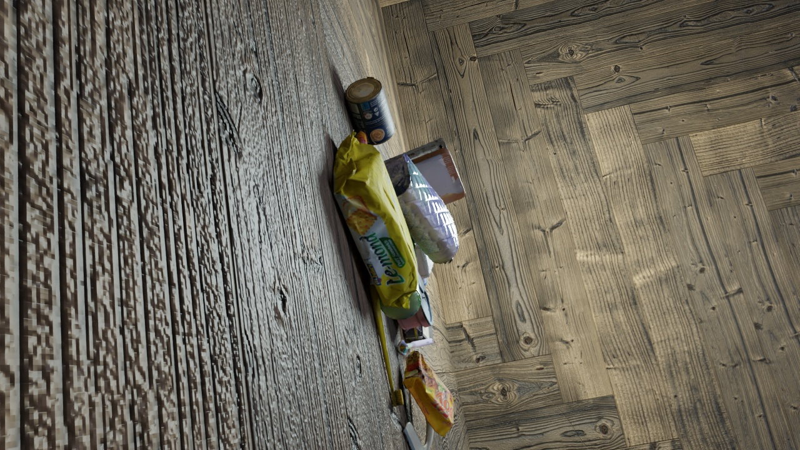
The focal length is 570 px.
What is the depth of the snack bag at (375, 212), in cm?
87.3
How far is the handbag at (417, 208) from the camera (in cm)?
106.7
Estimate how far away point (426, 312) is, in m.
1.23
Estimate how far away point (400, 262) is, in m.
0.99
